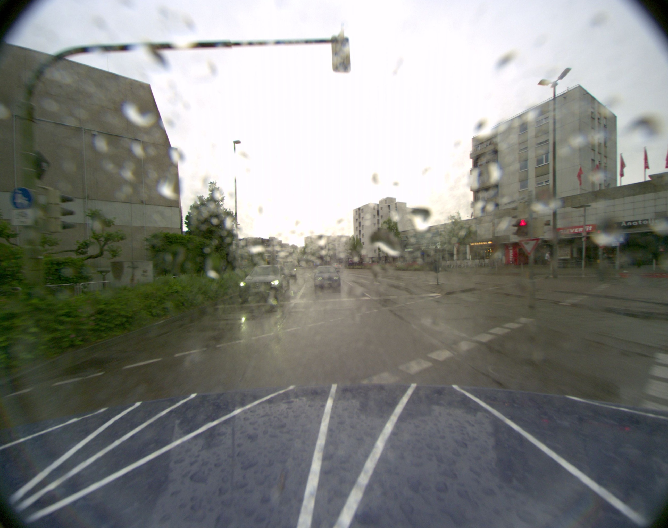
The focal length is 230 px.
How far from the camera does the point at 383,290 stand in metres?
13.3

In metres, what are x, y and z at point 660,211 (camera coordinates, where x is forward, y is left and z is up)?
(20.93, -28.97, 4.91)

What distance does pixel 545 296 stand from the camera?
9756 millimetres

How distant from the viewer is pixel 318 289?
14805mm

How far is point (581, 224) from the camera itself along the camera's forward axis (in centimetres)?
2510

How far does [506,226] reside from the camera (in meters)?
31.6

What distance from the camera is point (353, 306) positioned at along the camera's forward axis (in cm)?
909

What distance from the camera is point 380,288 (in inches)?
566

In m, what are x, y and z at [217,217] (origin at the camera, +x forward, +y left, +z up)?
(29.66, 14.84, 6.25)

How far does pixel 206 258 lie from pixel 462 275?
22875mm

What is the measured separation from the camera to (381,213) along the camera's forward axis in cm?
7570

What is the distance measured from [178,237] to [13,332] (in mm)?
14283

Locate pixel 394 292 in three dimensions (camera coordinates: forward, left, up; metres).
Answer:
(12.62, -3.21, -1.37)

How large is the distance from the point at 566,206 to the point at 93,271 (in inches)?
1595

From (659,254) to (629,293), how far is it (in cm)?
2162

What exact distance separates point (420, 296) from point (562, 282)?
941 centimetres

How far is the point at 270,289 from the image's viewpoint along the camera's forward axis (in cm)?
1039

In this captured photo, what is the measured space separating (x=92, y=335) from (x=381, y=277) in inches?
814

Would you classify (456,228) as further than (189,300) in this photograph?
Yes

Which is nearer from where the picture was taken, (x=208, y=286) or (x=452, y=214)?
(x=208, y=286)

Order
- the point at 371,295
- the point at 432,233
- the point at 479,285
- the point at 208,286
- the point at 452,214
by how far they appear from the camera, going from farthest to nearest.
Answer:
the point at 432,233 > the point at 452,214 > the point at 479,285 > the point at 371,295 > the point at 208,286

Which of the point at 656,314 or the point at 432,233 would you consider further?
the point at 432,233

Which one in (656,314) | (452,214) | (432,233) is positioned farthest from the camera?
(432,233)
